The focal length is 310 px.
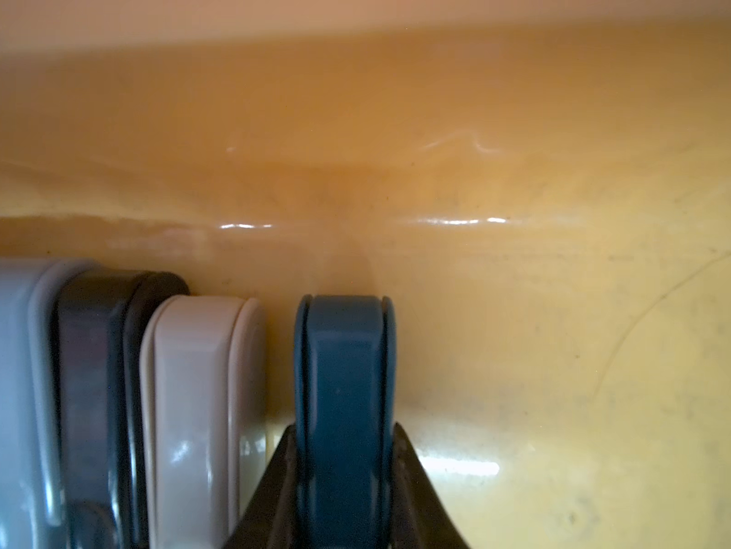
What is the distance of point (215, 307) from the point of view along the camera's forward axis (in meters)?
0.085

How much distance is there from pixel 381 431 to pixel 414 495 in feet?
0.052

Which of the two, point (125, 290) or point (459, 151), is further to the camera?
point (459, 151)

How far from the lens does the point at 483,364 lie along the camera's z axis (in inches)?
4.55

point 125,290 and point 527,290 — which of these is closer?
point 125,290

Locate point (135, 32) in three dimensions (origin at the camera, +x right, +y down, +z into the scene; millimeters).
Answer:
(-78, -77, 96)

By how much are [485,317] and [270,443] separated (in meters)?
0.092

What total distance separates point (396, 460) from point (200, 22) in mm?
139

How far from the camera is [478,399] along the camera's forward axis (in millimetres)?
117

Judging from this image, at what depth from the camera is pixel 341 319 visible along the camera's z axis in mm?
80

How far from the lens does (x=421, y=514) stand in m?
0.063

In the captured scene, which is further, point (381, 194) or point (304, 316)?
point (381, 194)

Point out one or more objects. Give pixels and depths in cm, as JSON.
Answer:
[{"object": "teal pruning pliers", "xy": [343, 362], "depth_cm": 7.8}]

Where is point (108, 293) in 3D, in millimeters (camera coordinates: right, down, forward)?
(-70, 5, 78)

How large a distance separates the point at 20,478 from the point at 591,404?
0.589 feet

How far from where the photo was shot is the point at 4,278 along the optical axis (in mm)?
74

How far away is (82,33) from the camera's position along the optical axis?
0.312ft

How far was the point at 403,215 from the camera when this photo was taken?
0.355ft
